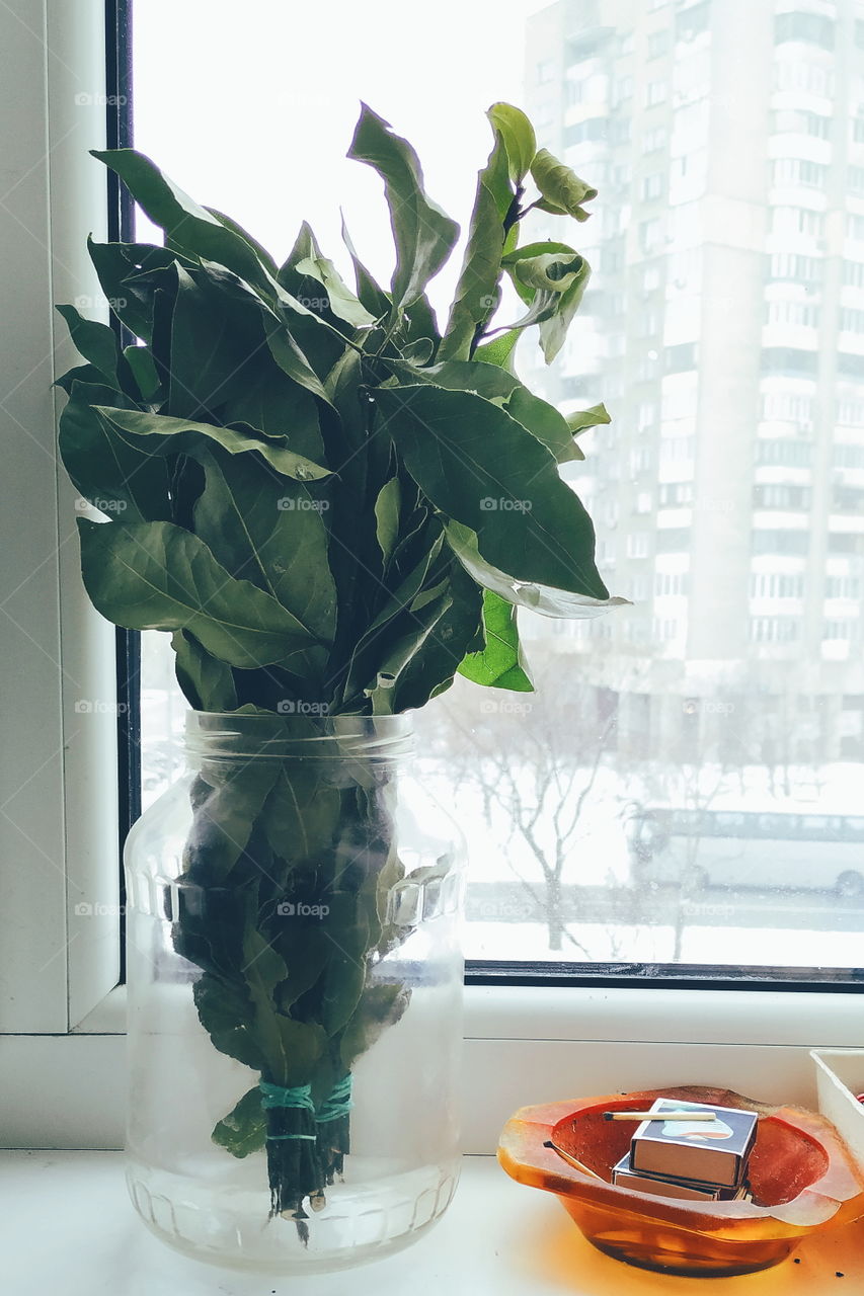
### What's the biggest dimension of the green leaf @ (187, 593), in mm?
89

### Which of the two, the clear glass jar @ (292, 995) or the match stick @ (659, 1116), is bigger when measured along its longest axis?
clear glass jar

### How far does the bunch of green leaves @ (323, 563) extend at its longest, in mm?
390

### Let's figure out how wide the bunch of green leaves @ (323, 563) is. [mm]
186

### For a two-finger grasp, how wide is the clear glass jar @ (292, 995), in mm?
123

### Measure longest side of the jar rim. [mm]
83

